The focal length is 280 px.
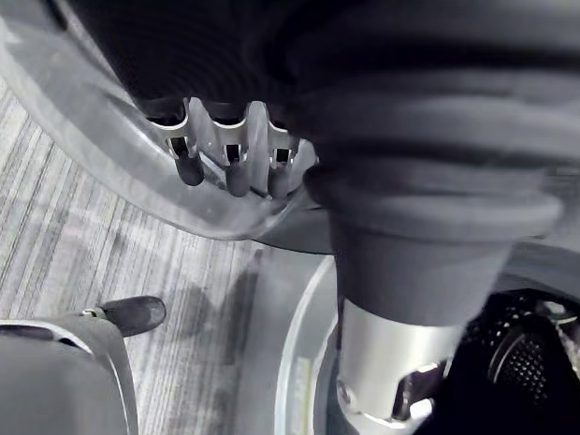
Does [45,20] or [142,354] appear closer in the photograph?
[45,20]

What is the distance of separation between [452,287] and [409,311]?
0.01 m

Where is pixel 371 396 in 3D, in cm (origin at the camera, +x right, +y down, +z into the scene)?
(2.6, 5.7, 8.7)

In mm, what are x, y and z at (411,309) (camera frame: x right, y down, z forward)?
(31, 24, 72)

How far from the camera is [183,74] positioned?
0.08 metres

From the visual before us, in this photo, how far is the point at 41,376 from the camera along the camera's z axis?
153 mm

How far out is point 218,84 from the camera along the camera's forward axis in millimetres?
78

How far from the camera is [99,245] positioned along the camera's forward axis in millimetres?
518

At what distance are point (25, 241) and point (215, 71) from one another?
587mm

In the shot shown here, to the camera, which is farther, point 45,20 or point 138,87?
point 45,20

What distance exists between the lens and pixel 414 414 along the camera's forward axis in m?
0.09

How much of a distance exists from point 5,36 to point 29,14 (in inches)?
0.70

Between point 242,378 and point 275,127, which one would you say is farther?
point 242,378

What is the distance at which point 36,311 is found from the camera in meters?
0.46

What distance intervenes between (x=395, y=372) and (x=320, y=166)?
0.06m

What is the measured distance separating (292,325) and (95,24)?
1.419 ft

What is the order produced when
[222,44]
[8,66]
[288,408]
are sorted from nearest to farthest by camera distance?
[222,44]
[8,66]
[288,408]

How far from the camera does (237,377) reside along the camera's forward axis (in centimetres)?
55.9

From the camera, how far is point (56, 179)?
51.7cm

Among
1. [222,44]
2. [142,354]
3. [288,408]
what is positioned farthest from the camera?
[142,354]

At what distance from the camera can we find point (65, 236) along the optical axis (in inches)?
19.67

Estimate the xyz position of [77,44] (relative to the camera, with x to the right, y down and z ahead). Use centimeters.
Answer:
(-11.1, -9.0, 15.3)

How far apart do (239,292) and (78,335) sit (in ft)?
1.37
